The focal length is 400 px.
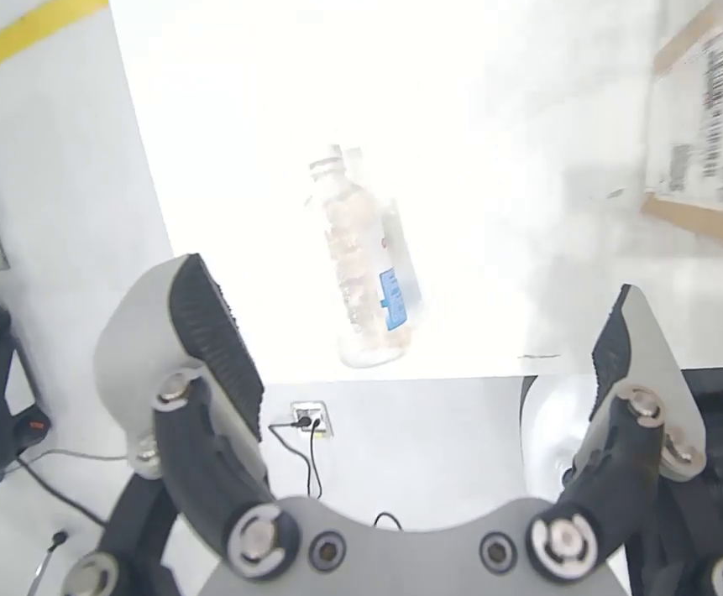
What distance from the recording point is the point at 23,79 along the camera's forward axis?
126.6cm

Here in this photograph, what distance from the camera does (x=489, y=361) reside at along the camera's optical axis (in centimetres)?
35.4

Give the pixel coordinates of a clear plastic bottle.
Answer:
[362, 267]

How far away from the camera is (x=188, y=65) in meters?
0.381

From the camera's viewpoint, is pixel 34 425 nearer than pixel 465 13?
No

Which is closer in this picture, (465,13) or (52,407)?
(465,13)

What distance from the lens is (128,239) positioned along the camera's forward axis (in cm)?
127.8

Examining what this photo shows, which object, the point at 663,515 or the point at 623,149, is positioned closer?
the point at 663,515

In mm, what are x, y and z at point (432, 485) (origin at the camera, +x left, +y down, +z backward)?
(-195, 513, -1106)

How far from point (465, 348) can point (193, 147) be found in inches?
12.93

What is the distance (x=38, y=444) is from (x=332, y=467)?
1325 mm

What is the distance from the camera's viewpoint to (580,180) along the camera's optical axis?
0.281 metres

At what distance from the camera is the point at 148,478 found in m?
0.087

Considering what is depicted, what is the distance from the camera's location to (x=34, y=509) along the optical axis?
1.886 m

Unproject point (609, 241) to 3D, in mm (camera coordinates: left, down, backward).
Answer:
(-192, -43, -286)

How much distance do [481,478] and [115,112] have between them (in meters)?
1.432

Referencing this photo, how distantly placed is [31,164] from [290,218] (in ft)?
4.677

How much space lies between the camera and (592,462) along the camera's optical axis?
73mm
